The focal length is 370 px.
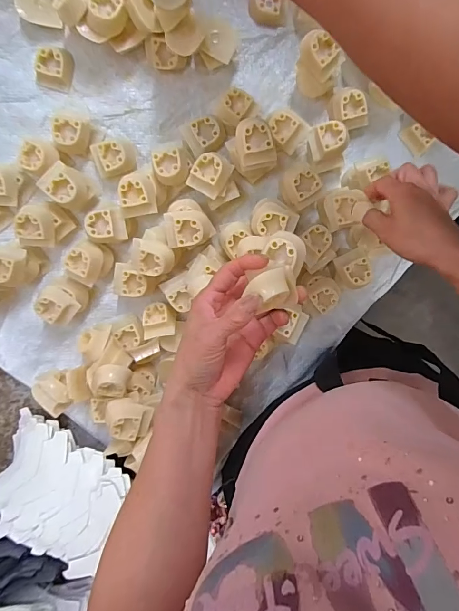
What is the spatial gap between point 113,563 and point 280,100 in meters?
0.48

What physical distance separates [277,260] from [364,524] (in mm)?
205

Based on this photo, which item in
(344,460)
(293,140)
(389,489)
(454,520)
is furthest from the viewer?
(293,140)

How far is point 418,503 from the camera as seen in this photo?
0.641ft

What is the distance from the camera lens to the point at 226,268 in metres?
0.32

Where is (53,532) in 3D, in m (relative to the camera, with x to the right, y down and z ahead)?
(-0.207, 0.267, 0.490)

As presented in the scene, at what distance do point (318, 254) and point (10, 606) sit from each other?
561mm

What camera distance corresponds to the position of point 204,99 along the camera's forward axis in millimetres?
433

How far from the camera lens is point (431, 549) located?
0.580 ft

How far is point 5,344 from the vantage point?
48.4cm

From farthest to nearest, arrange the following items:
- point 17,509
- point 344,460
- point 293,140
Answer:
1. point 17,509
2. point 293,140
3. point 344,460

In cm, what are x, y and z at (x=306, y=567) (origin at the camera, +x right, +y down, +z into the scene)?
(4.0, 13.1, 19.7)

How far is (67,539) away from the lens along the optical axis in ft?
1.61

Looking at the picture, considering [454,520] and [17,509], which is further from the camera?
[17,509]

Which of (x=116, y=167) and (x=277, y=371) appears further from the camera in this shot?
(x=277, y=371)

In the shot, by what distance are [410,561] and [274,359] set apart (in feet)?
1.04

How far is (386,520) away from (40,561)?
1.555 ft

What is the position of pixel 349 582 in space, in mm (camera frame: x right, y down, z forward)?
(59, 134, 190)

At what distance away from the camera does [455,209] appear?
0.45m

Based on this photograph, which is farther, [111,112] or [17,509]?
[17,509]

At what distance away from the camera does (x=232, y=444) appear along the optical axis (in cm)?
50.8

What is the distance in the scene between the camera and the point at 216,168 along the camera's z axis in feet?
1.27

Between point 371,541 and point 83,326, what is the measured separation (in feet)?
1.29
